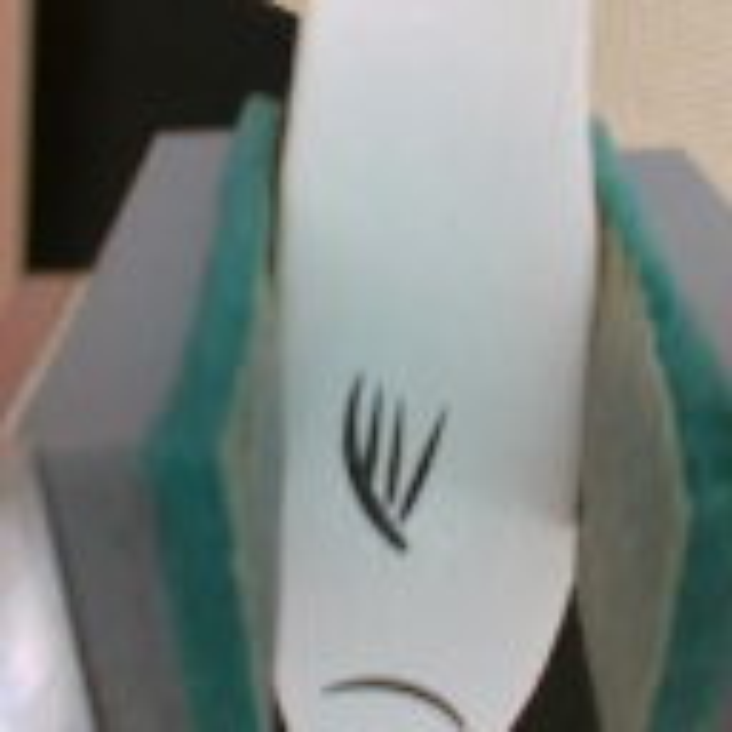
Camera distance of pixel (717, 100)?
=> 19.5cm
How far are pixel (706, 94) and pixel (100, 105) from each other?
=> 16.5cm
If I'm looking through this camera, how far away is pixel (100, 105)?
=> 18.8cm
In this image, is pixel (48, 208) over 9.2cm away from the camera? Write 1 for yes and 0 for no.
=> 1
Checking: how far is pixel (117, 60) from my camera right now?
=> 18.5cm
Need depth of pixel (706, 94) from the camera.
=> 19.5cm
